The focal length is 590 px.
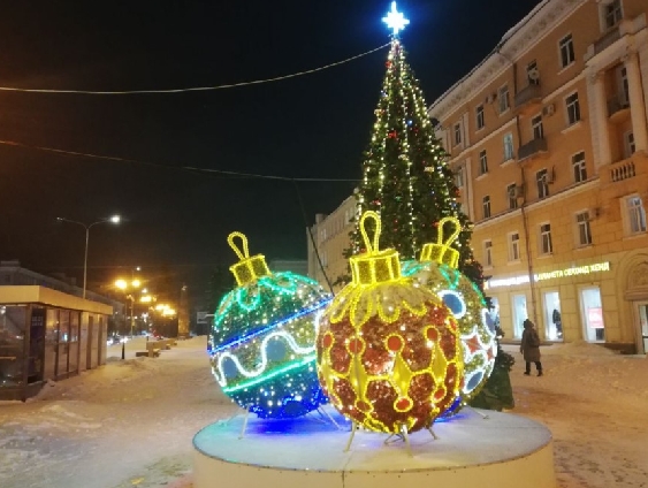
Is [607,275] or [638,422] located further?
[607,275]

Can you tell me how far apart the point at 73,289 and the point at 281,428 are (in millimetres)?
69419

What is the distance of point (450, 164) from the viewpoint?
38.9 m

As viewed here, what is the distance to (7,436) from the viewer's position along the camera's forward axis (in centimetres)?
990

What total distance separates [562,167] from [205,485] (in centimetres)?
2610

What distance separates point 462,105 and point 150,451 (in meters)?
32.8

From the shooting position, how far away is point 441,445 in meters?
5.98

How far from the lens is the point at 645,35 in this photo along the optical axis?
21.9m

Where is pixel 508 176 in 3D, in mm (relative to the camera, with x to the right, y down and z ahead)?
(10185, -3728, 32530)

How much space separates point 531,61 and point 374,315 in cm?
2812

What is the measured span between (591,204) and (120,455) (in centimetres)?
2289

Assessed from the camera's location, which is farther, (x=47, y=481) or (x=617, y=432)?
(x=617, y=432)

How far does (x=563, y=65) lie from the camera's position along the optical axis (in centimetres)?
2750

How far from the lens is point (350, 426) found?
23.5 ft

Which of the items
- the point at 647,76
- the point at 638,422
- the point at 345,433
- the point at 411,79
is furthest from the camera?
the point at 647,76

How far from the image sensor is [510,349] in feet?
93.4

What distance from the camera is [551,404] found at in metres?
12.8

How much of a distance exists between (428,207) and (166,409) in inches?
297

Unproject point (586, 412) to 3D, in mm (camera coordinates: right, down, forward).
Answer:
(5174, 3322, 11693)

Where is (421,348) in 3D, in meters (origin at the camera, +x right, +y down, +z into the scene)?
(0.91, 0.96, 5.46)

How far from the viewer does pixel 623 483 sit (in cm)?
654

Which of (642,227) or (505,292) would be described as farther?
(505,292)

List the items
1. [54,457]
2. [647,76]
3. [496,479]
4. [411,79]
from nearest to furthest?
[496,479], [54,457], [411,79], [647,76]
